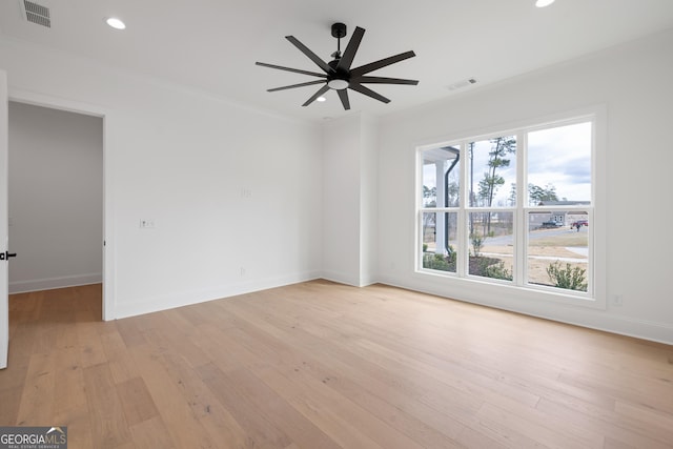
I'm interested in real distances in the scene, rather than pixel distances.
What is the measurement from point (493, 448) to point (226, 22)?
3.73m

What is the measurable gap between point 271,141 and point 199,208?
168 cm

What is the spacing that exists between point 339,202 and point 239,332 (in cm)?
302

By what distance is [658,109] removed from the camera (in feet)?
9.72

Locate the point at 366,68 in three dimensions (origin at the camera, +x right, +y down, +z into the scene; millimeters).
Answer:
(252, -1309, 2514)

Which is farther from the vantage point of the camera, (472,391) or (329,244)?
(329,244)

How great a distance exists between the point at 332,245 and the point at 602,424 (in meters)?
4.29

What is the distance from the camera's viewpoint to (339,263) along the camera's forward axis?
5547 millimetres

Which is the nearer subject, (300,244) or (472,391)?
(472,391)

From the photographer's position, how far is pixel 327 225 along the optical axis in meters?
5.78

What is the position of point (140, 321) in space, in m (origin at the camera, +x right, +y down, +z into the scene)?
(-2.31, 1.14, 3.51)

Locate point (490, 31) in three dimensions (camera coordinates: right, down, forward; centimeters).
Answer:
(145, -182, 281)

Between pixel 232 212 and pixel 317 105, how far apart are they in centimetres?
216

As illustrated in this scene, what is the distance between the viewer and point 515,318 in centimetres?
366

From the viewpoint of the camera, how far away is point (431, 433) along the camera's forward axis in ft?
5.70

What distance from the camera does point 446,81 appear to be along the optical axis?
3883mm

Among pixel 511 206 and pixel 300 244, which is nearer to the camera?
pixel 511 206

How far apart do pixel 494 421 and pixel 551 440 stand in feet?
0.93

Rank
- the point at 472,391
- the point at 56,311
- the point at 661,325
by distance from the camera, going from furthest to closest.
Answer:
the point at 56,311
the point at 661,325
the point at 472,391

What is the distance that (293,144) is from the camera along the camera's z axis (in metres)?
5.41

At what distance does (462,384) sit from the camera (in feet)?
7.38

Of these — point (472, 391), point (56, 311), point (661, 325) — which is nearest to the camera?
point (472, 391)

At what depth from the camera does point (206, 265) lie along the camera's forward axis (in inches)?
172
